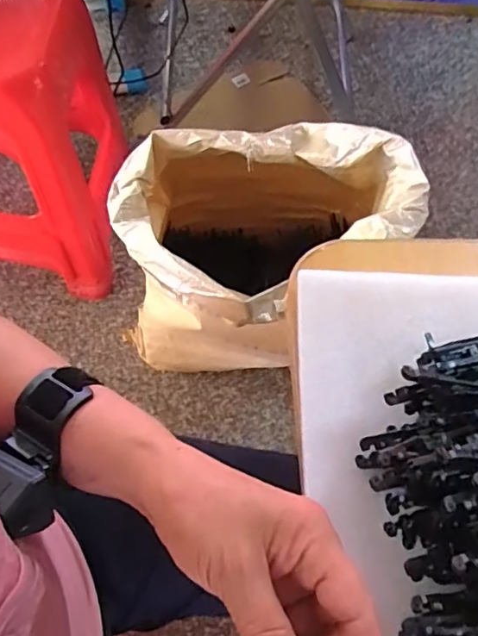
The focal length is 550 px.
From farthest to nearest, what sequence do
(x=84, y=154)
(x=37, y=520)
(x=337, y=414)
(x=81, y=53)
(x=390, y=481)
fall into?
1. (x=84, y=154)
2. (x=81, y=53)
3. (x=337, y=414)
4. (x=390, y=481)
5. (x=37, y=520)

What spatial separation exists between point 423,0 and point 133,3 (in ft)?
2.575

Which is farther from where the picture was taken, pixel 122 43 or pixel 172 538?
pixel 122 43

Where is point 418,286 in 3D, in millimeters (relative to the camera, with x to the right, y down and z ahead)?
(126, -22, 402)

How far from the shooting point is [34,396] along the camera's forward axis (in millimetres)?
310

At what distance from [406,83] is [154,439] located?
1.458m

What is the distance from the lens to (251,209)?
3.335 ft

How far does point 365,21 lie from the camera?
1.534 meters

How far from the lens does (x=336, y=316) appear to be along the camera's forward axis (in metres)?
0.388

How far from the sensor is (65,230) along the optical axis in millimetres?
971

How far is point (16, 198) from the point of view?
1260mm

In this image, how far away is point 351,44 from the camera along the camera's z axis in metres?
1.511

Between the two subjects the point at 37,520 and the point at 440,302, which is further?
the point at 440,302

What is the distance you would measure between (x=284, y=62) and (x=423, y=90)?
0.367 m

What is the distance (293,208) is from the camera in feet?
3.323

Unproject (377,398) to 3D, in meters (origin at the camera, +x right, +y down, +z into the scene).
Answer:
(0.089, 0.053, 0.370)

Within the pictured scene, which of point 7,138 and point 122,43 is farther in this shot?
point 122,43

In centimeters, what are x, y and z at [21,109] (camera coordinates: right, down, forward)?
(-30.9, -29.4, 76.2)

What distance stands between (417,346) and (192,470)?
0.633 ft

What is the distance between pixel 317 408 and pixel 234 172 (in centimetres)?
62.8

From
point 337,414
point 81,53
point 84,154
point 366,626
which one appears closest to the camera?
point 366,626

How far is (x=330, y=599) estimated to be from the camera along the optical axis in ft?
0.780

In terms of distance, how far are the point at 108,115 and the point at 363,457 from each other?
93.1 cm
